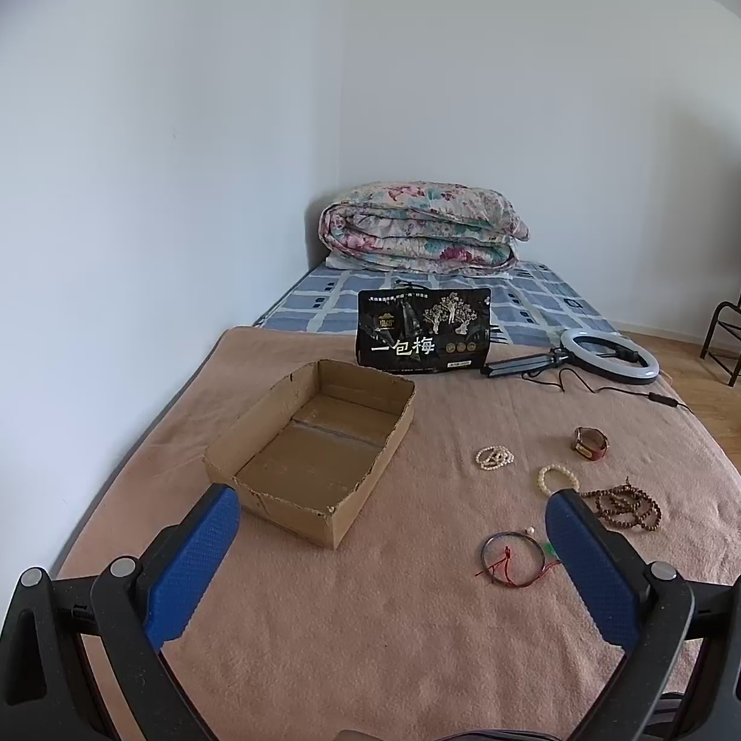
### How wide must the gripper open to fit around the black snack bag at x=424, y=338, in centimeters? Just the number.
14.9

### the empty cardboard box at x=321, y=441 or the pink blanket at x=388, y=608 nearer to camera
pink blanket

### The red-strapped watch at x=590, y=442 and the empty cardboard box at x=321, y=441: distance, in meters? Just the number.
0.389

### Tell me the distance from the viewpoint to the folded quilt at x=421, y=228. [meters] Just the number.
1.228

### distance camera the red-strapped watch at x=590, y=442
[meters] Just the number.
0.497

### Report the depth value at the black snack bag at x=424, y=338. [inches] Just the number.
25.0

